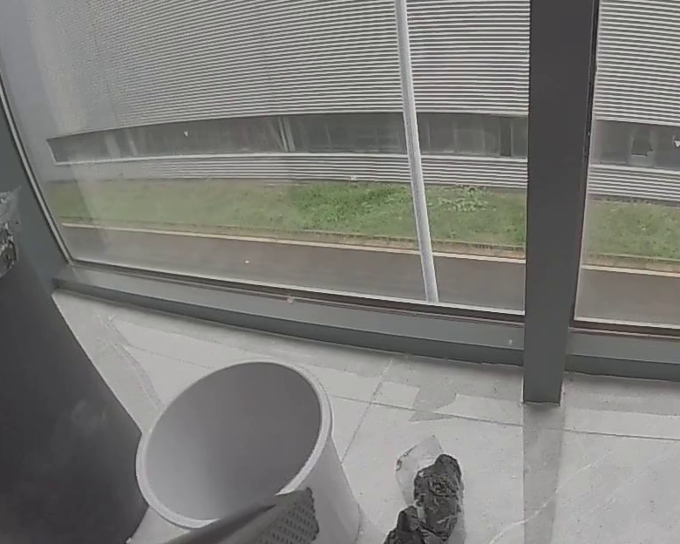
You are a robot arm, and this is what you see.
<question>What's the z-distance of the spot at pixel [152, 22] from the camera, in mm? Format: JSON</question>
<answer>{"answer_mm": 845}</answer>
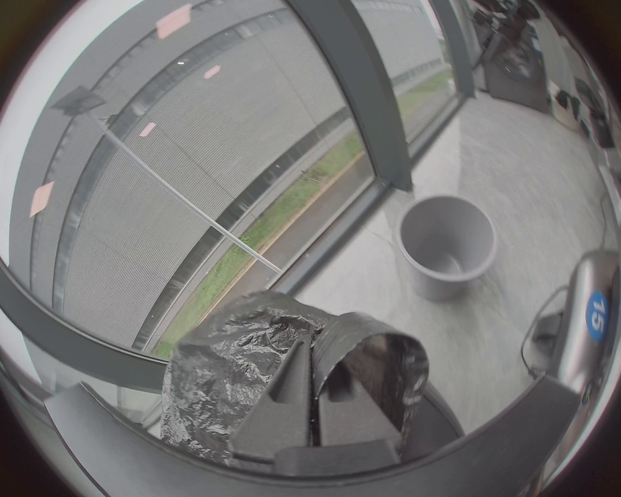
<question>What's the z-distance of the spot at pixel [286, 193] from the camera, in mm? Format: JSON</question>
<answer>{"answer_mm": 577}</answer>
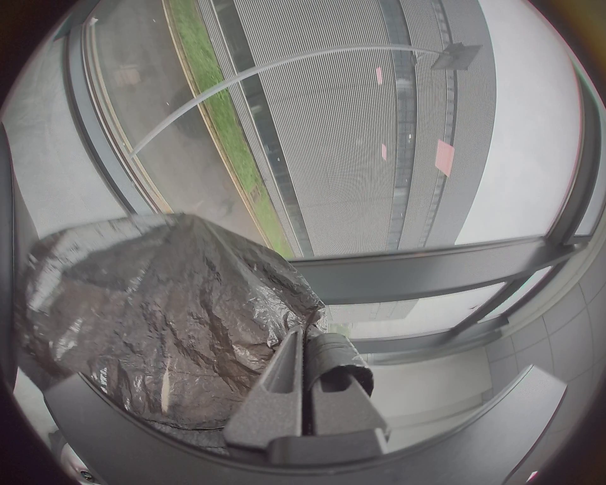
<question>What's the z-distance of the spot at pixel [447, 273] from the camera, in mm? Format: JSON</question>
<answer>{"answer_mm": 493}</answer>
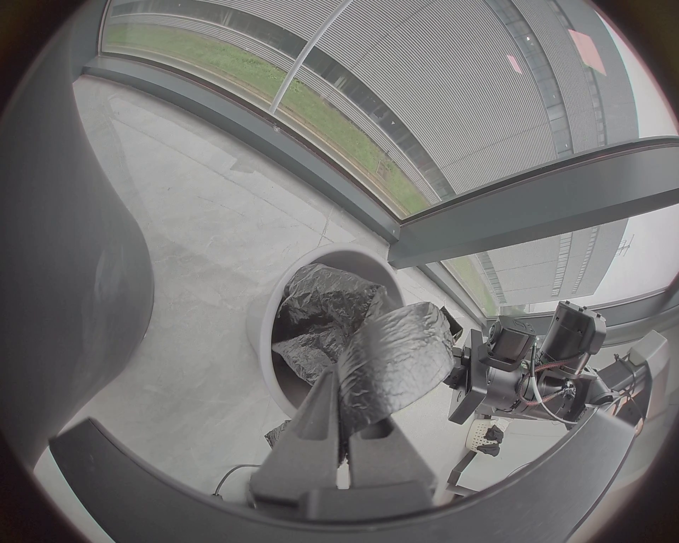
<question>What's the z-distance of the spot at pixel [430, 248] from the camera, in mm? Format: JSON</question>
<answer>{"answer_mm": 500}</answer>
